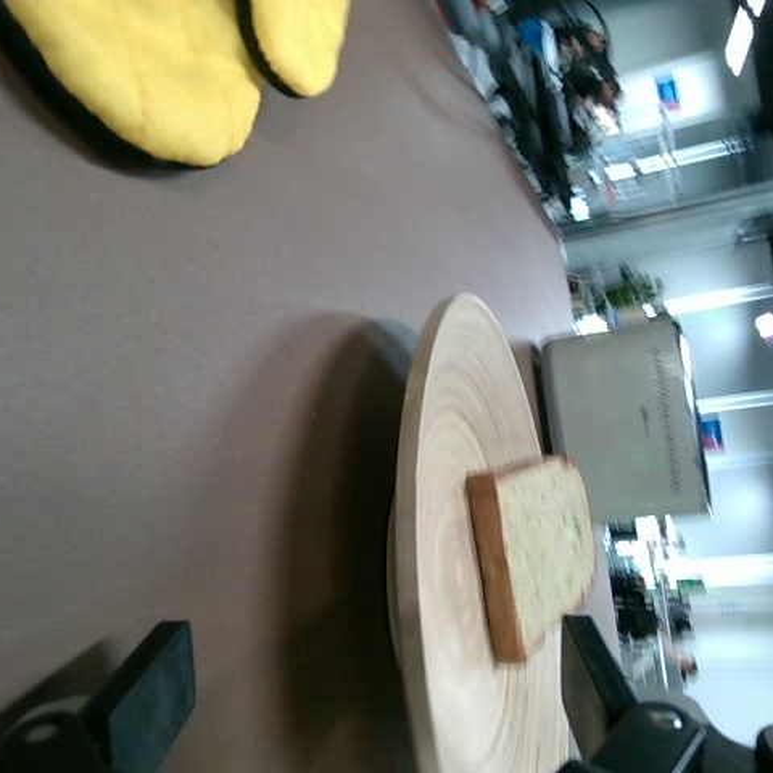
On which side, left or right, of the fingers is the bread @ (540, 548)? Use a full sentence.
To center on the bread @ (540, 548), the arm must translate right.
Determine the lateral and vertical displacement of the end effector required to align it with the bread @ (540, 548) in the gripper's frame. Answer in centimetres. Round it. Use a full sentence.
Aligning the claw with the bread @ (540, 548) in the gripper's own frame takes 9 centimetres to the right and 6 centimetres down.
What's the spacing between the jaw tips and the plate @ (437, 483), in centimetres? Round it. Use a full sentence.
From the end effector fingertips to the plate @ (437, 483) it is 14 centimetres.
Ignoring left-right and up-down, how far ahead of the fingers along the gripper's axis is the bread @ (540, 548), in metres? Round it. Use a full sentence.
Ignoring sideways offset, the bread @ (540, 548) is ahead of the fingertips along the tool axis by 0.23 metres.
